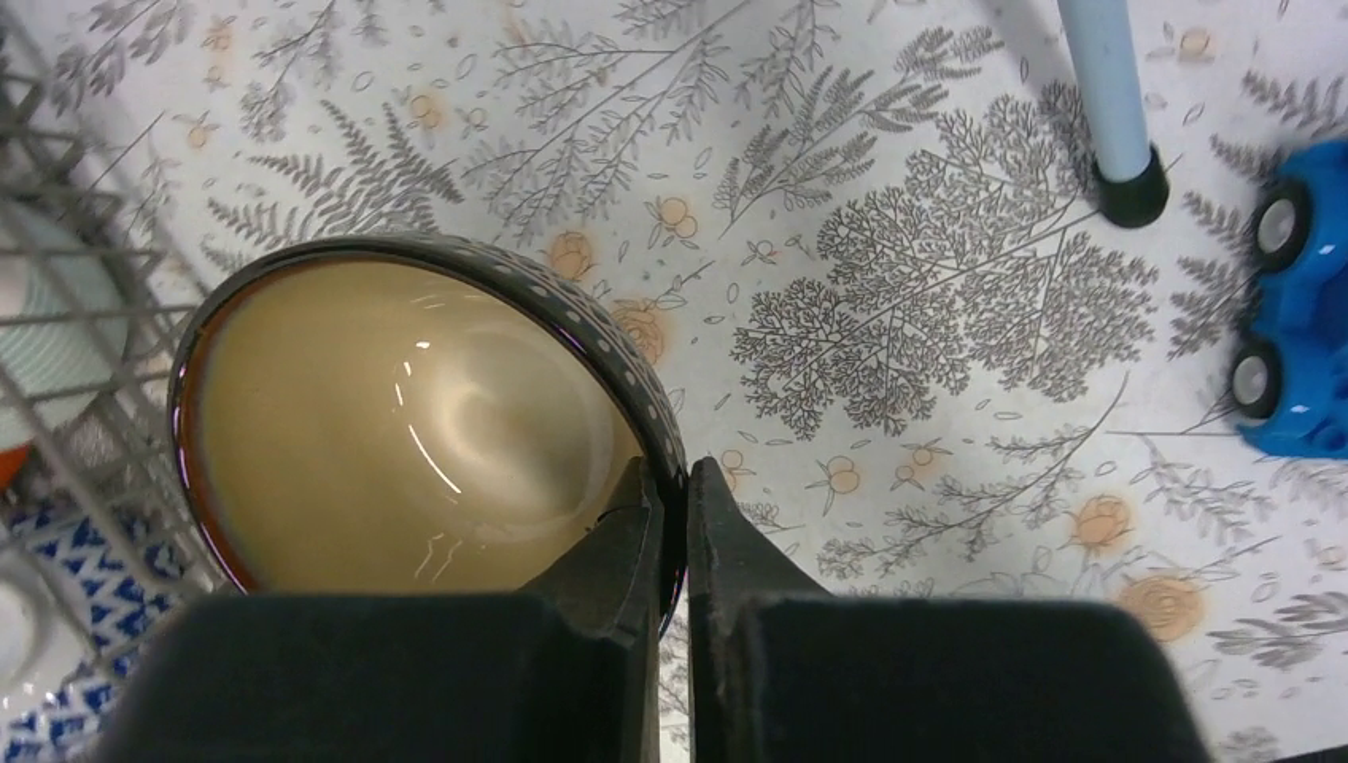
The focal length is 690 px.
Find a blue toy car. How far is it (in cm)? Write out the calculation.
Pixel: (1289, 369)
Opposite edges: (1289, 159), (1289, 455)
Span in the image = 455 − 159 = 296 px
Real span ≈ 9.1 cm
Depth = focal length × real span ÷ span in the image = 690 × 9.1 ÷ 296 = 21.2 cm
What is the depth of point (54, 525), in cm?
29.0
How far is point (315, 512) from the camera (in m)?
0.17
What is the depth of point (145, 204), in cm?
30.2
